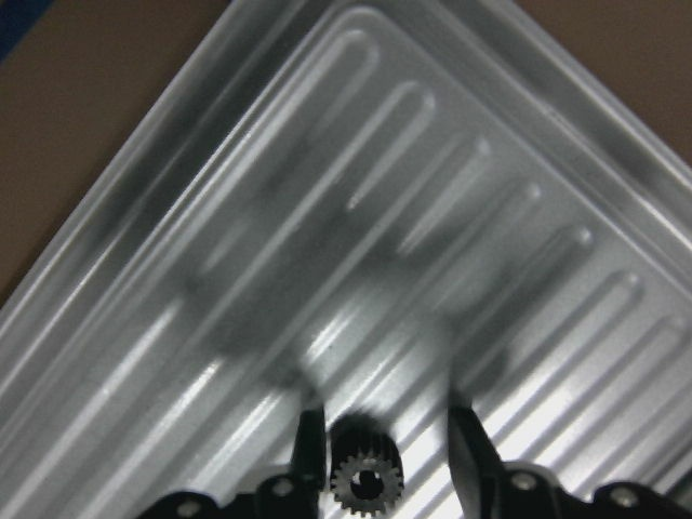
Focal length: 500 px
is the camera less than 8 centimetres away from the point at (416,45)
No.

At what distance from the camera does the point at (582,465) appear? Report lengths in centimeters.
Its depth is about 15.3 centimetres.

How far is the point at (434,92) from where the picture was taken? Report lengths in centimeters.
About 13.7 centimetres from the camera.

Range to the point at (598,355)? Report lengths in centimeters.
Somewhere near 14.7 centimetres.

